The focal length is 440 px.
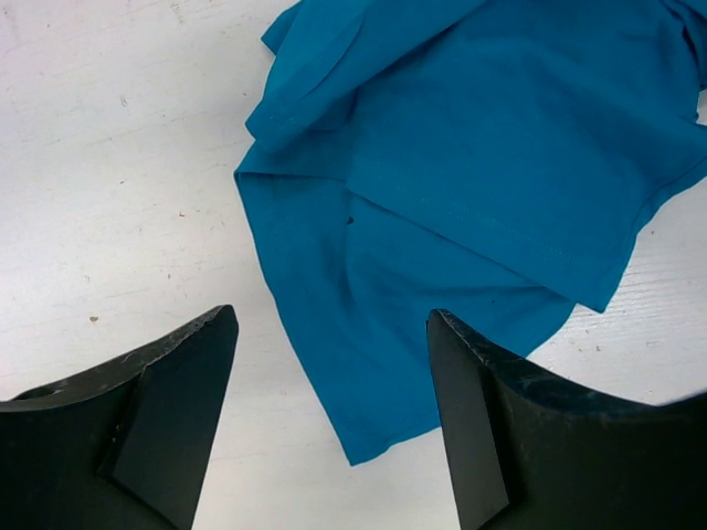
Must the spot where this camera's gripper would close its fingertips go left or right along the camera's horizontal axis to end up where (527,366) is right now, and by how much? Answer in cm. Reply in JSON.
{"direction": "right", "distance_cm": 4.5}

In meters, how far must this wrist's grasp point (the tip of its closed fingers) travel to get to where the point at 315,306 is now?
0.12

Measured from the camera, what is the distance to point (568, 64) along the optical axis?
19.4 centimetres

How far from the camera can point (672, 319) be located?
242 millimetres

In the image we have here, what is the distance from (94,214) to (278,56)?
7.00 inches

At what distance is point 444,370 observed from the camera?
124 millimetres

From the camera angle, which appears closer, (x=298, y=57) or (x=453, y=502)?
(x=298, y=57)

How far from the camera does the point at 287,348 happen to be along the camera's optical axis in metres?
0.29

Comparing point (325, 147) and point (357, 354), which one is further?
point (357, 354)

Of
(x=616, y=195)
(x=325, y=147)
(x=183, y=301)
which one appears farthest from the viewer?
(x=183, y=301)

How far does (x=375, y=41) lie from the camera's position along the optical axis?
0.19 meters

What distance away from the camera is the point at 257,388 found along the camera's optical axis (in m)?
0.30

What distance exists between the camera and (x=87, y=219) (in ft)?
0.98

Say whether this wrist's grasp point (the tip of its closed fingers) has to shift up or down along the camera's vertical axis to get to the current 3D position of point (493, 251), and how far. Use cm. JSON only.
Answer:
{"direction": "up", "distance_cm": 2.6}

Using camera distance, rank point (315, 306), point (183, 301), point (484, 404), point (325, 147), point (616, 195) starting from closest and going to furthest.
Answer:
1. point (484, 404)
2. point (616, 195)
3. point (325, 147)
4. point (315, 306)
5. point (183, 301)

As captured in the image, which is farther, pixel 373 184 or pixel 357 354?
pixel 357 354

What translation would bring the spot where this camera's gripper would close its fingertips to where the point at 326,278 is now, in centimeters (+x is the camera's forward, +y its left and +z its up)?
(11.6, 0.6, 1.1)

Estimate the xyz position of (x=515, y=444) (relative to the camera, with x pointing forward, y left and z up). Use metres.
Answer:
(0.072, -0.029, -0.030)

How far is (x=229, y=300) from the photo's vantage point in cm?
29.0

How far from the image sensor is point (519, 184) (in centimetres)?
22.4

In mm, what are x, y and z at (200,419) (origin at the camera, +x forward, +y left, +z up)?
(117, 39, -41)

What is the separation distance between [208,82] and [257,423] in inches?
8.95

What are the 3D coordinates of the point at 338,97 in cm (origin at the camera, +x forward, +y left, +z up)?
(20.4, 0.3, 8.1)

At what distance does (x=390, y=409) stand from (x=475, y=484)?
0.611 feet

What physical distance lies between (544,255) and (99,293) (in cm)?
29.1

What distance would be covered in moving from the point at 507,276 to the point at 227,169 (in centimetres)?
18.0

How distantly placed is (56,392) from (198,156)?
224 millimetres
